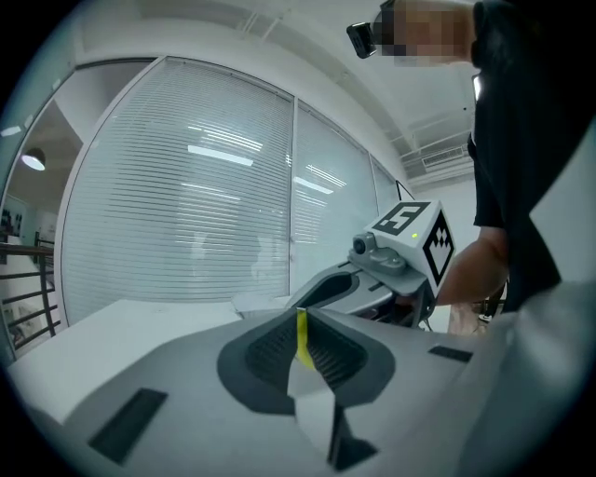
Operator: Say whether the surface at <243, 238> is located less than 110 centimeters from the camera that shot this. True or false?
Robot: True.
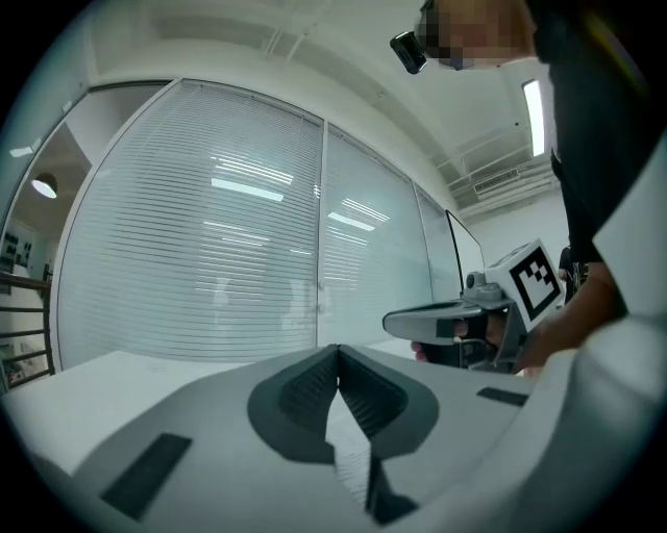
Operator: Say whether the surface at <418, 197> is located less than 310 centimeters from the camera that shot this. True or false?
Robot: True.
